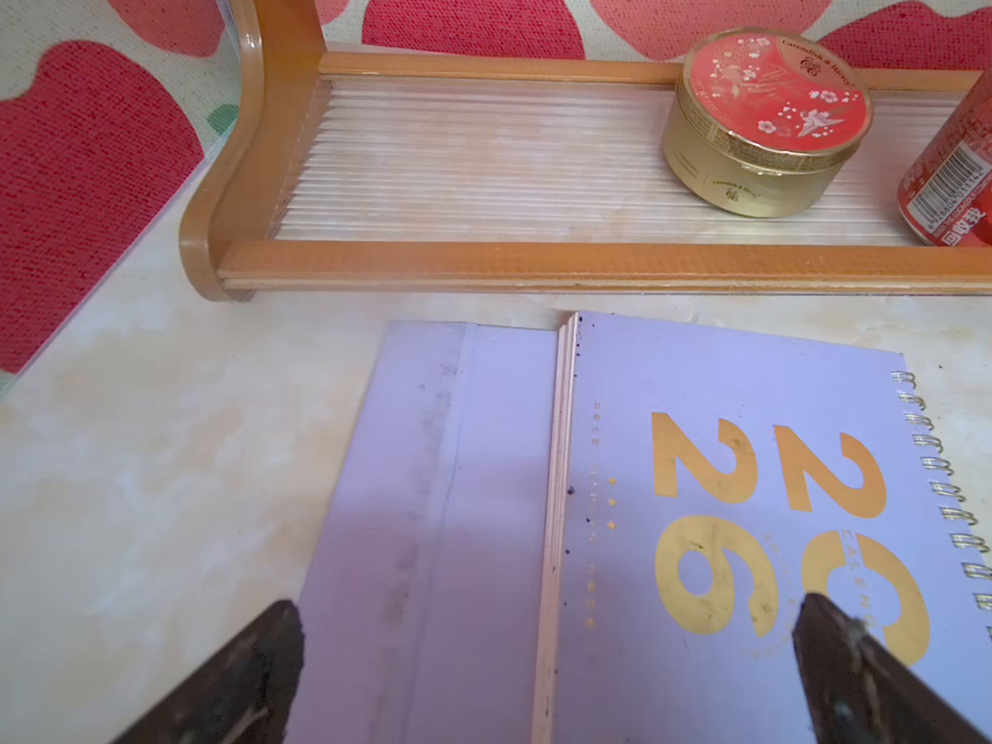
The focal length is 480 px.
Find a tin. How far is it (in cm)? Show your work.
Pixel: (767, 124)
Edges: (675, 93), (852, 154)
Size in the image = √((852 - 675)² + (154 - 93)²) = 187 px
True size ≈ 8.9 cm
Distance = focal length · true size / size in the image = 480 · 8.9 / 187 = 22.8 cm
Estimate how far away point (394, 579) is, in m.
0.151
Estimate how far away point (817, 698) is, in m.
0.088
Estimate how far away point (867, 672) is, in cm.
7.3
